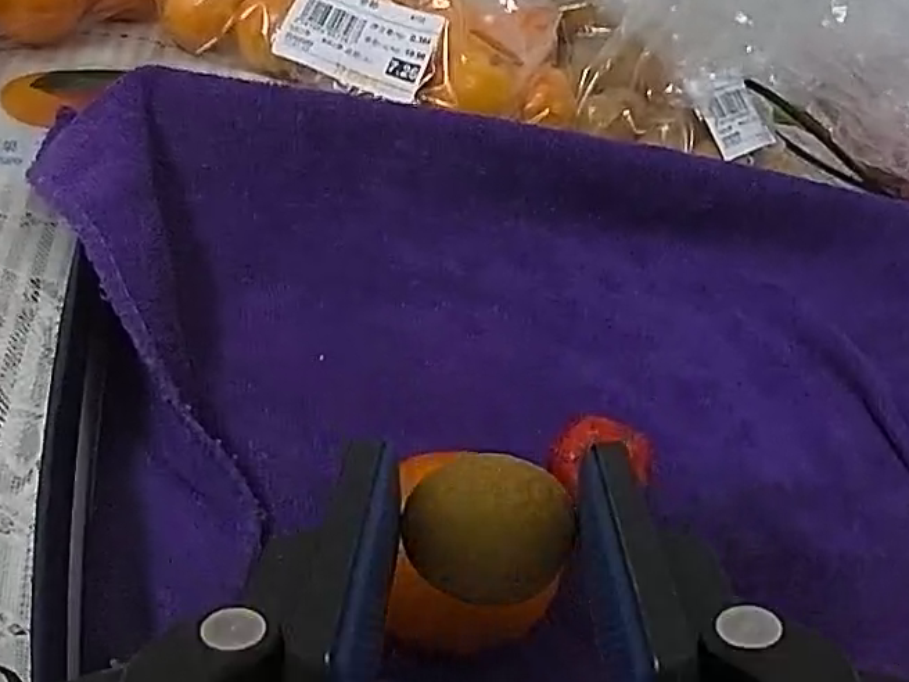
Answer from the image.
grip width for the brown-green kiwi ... 24 millimetres.
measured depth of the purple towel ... 229 millimetres.
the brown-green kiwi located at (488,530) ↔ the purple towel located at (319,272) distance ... 125 millimetres.
